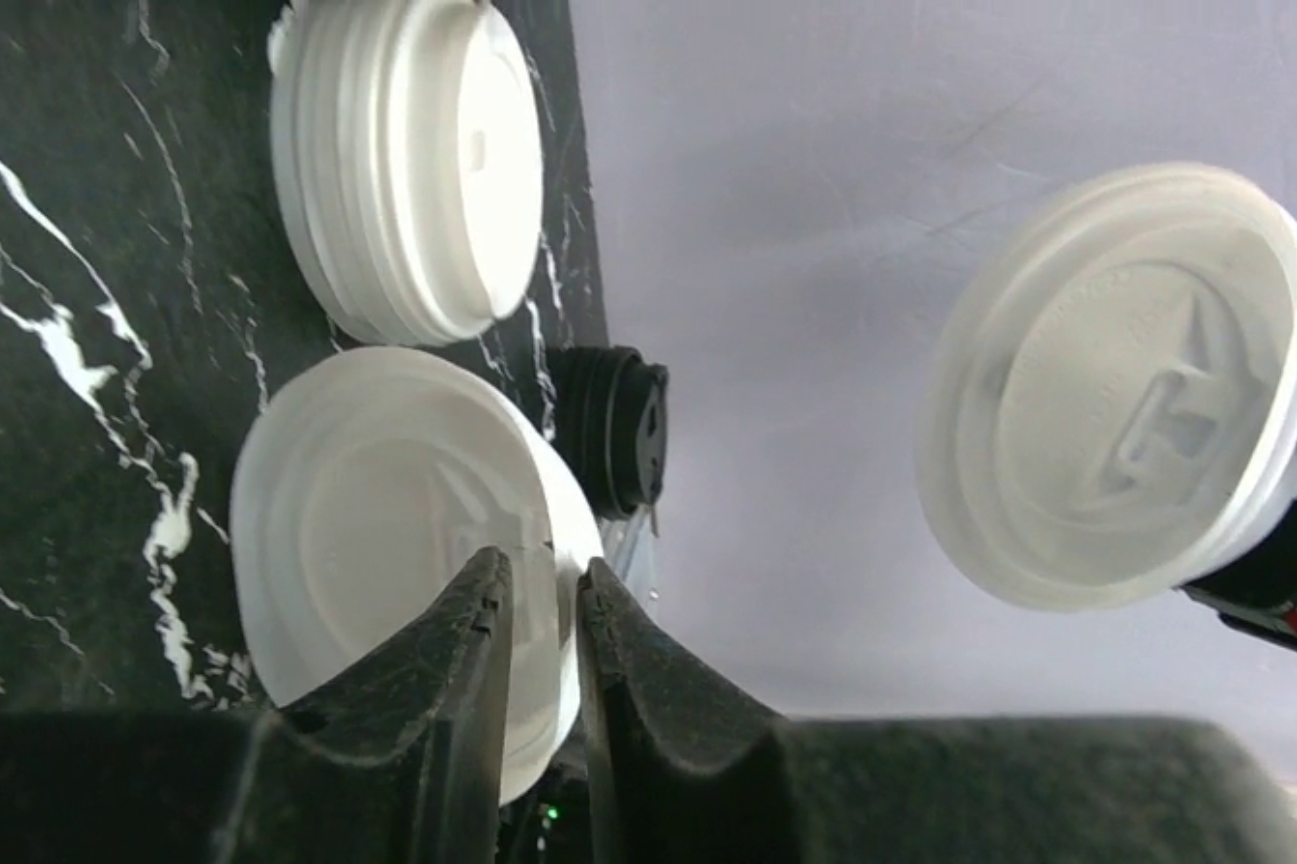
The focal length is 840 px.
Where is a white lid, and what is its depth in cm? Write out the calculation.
Location: (1112, 468)
Edge pixels: (1084, 608), (1176, 165)
Size in the image = √((1176 - 1084)² + (608 - 165)²) = 452 px
Physical size ≈ 8.7 cm
Distance = focal length · physical size / size in the image = 840 · 8.7 / 452 = 16.2 cm
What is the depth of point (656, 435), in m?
0.441
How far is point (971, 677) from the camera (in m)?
0.638
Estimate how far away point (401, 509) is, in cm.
16.4
